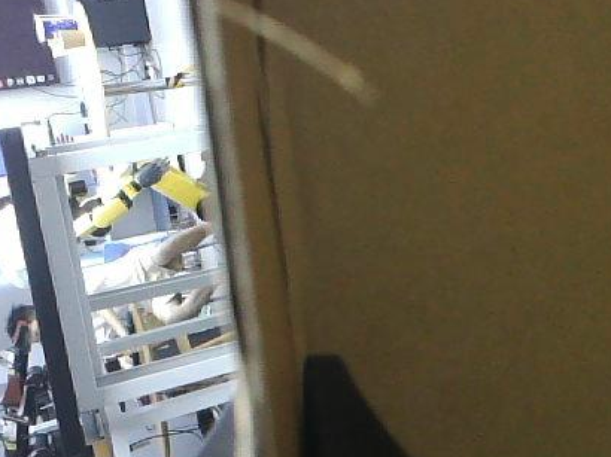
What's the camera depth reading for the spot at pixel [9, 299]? Roughly 18.3ft.
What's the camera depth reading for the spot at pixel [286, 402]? Roughly 0.3ft.
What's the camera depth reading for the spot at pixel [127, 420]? Roughly 7.7ft.
